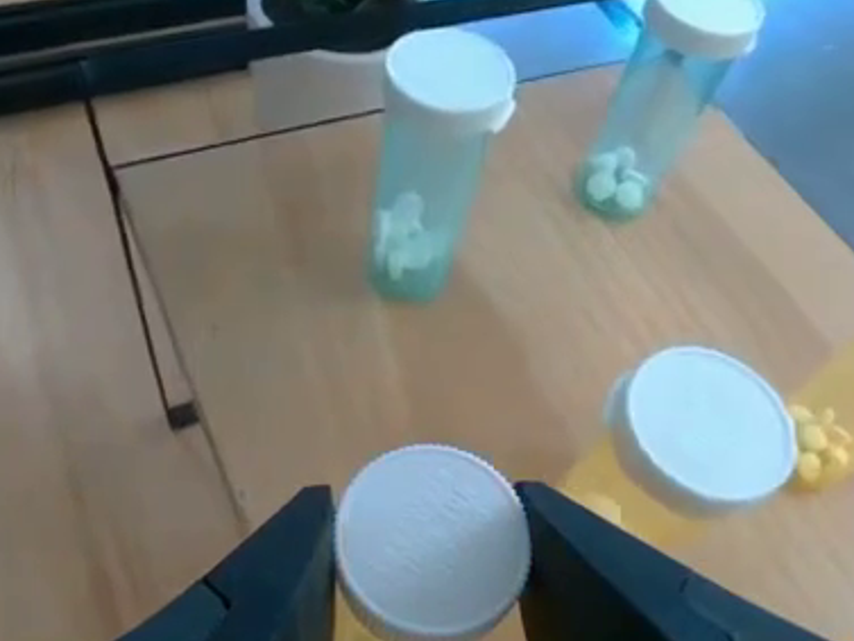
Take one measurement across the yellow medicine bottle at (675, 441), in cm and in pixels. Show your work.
Physical size ~ 2.6 cm
Edges: (607, 403), (770, 495)
Size in pixels = sqrt((770 - 607)**2 + (495 - 403)**2) = 187 px
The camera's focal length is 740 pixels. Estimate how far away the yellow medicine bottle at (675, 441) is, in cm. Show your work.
Depth = focal length * physical size / size in pixels = 740 * 2.6 / 187 = 10.3 cm
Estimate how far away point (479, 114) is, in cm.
14.4
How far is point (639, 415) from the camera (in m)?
0.109
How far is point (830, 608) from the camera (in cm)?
16.0
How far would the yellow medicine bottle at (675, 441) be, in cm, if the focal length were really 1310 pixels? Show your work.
Depth = focal length * physical size / size in pixels = 1310 * 2.6 / 187 = 18.2 cm
